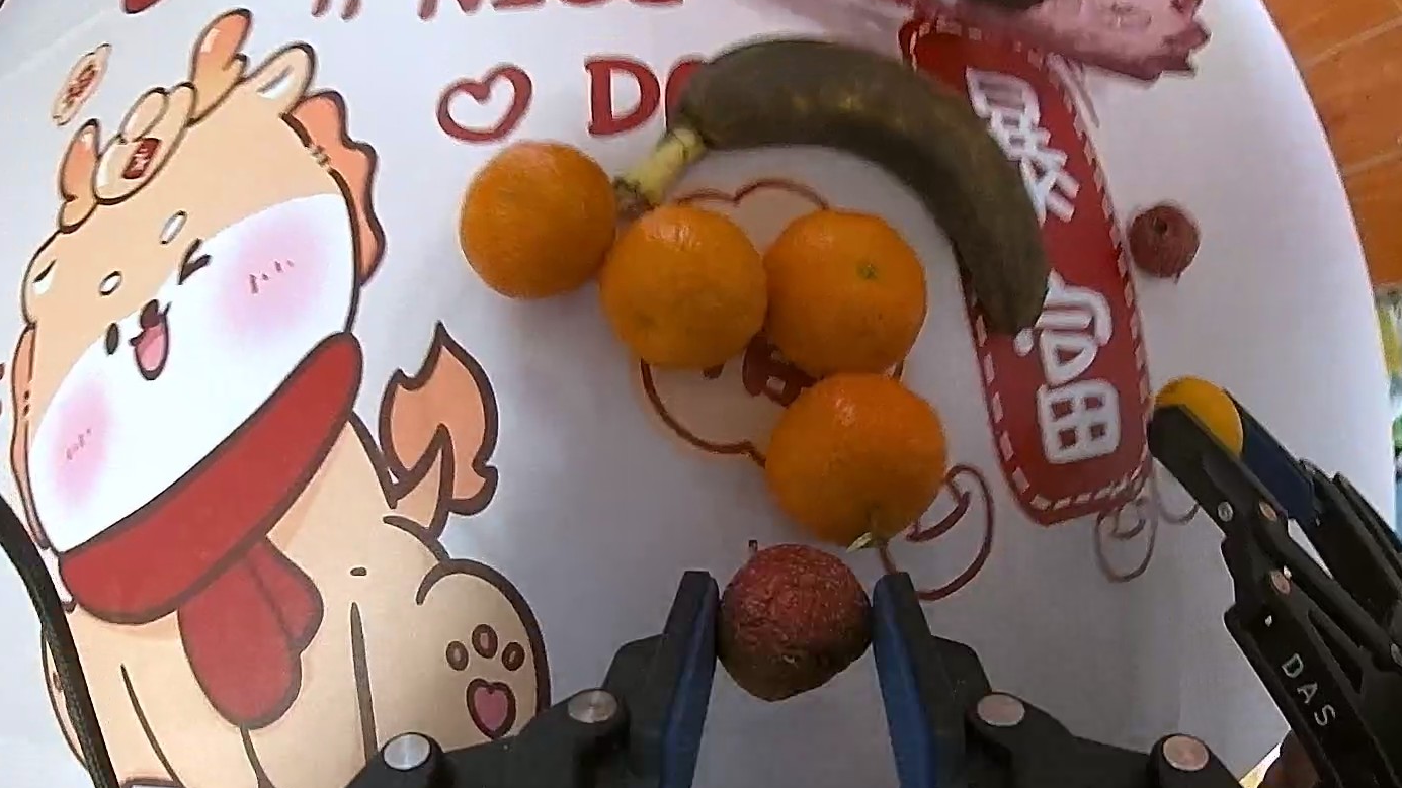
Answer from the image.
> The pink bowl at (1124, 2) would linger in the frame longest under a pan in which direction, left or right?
right
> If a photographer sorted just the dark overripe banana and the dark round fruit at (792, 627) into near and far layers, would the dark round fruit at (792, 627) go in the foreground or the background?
the foreground
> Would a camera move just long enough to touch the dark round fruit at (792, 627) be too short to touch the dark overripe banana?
yes
